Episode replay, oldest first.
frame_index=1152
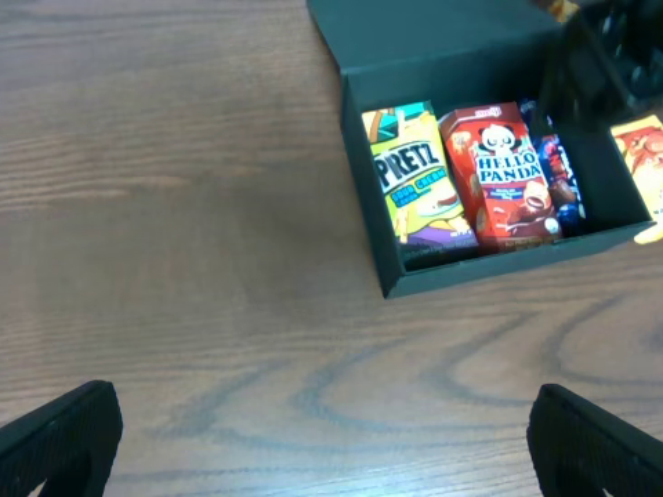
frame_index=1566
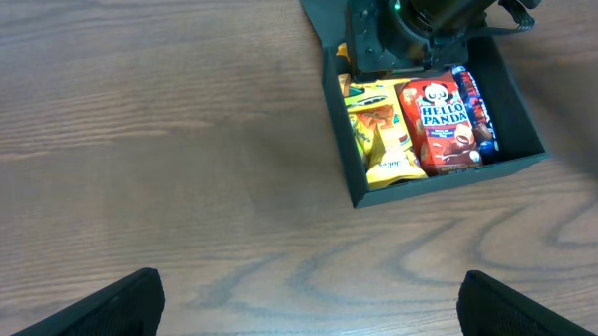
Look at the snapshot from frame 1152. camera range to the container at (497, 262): 0.326m
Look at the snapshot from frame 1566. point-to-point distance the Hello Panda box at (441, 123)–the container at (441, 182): 0.082m
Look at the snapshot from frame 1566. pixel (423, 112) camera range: 0.372m
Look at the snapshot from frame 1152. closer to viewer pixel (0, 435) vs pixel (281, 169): pixel (0, 435)
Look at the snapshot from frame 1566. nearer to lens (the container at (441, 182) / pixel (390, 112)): the container at (441, 182)
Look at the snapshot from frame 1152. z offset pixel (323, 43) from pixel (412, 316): 0.087m
